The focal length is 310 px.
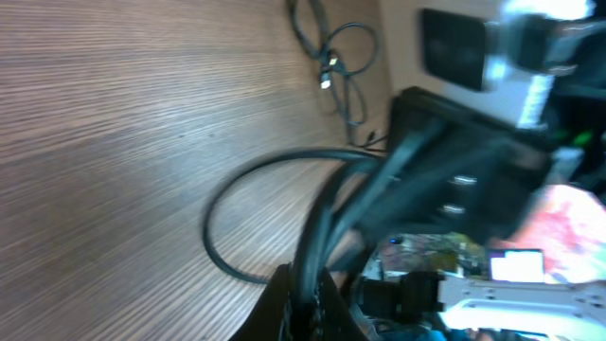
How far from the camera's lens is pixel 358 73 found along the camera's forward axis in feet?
2.166

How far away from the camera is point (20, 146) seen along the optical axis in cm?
18.2

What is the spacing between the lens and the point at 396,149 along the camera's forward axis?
0.535 ft

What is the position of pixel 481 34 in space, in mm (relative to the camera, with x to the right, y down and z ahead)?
(78, -60, 134)

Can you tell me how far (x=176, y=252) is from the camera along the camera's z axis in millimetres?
268

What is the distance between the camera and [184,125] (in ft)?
0.925

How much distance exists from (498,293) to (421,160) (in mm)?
363

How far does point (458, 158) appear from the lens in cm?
15.4

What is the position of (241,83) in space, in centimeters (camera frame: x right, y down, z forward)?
(-7.1, -10.0, 35.2)

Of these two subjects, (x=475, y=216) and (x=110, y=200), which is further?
(x=110, y=200)

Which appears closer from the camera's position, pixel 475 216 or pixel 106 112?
pixel 475 216

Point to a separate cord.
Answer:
(333, 59)

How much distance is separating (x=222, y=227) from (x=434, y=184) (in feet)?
0.722

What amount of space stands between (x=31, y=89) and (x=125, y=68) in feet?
0.213

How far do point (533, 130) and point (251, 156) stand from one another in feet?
0.879

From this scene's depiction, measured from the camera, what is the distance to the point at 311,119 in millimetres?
484

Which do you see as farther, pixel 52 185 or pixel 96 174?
pixel 96 174

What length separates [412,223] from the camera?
0.566 feet
